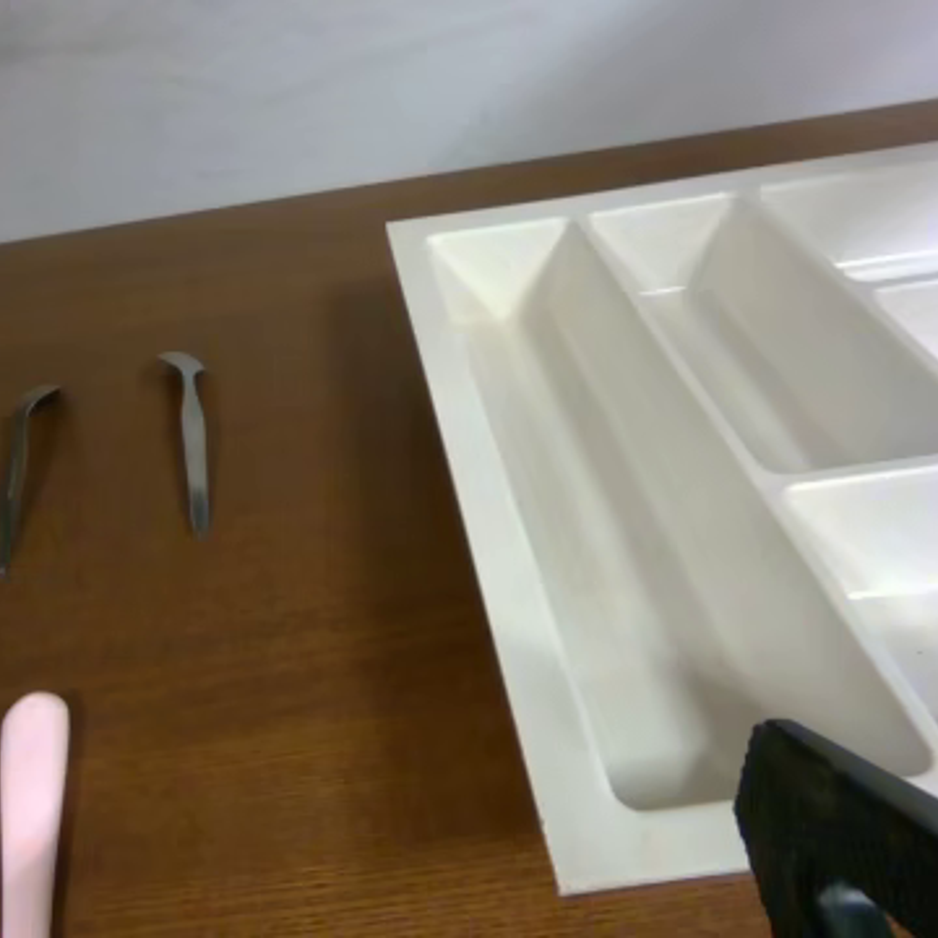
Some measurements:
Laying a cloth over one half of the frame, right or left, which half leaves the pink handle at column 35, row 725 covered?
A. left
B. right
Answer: A.
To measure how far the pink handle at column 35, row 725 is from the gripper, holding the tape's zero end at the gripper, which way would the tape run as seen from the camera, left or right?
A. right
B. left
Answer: B.
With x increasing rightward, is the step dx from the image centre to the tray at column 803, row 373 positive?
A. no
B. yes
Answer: B.
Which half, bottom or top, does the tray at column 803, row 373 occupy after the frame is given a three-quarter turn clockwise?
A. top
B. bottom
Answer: A.
